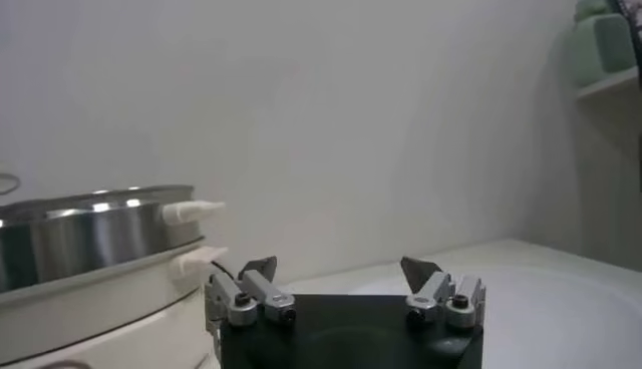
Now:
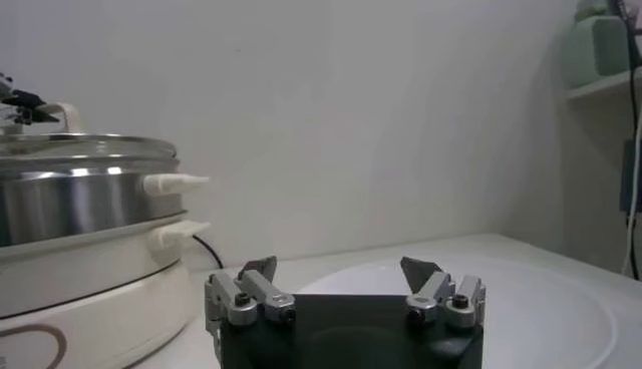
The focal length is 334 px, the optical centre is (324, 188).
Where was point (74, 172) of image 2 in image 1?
[95, 208]
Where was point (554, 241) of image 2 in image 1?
[575, 243]
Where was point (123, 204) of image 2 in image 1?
[144, 235]
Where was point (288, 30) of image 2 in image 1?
[291, 53]
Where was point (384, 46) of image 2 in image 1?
[387, 61]
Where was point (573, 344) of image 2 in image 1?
[612, 353]
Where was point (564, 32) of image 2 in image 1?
[565, 33]
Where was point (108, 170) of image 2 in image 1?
[128, 203]
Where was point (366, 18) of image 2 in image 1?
[367, 35]
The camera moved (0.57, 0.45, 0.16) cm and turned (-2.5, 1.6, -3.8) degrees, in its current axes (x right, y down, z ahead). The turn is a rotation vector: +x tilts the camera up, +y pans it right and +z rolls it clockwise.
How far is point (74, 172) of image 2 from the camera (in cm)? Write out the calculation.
Same point in image 1: (95, 208)
Lens distortion: small
Corrected for the turn = (95, 208) rotated by (2.5, -1.6, 3.8) degrees = (81, 178)
Shift in x = 81 - 74 = 7 px, too small to triangulate
Estimated depth: about 30.1 cm
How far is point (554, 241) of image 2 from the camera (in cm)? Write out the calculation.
Same point in image 1: (575, 243)
Lens distortion: small
Corrected for the turn = (575, 243) rotated by (2.5, -1.6, 3.8) degrees = (555, 243)
Shift in y = 243 - 241 = 2 px, too small to triangulate
Estimated depth: about 71.3 cm
